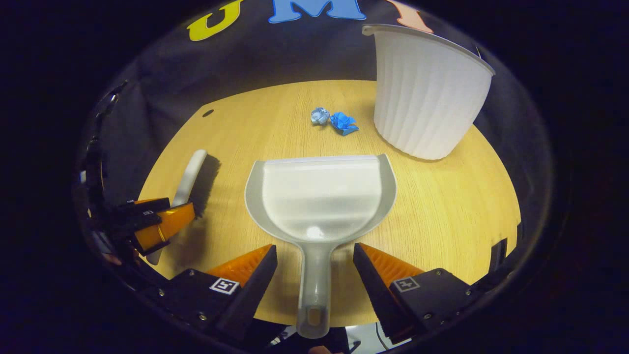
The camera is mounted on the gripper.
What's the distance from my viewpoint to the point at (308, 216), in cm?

roughly 20.6 centimetres

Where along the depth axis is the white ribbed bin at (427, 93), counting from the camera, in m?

roughly 0.128 metres

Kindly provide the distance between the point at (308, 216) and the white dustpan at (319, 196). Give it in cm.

roughly 3.4 centimetres

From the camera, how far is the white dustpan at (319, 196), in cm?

roughly 21.8 centimetres

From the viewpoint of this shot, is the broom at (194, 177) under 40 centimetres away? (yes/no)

yes

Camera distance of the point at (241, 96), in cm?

roughly 47.8 centimetres

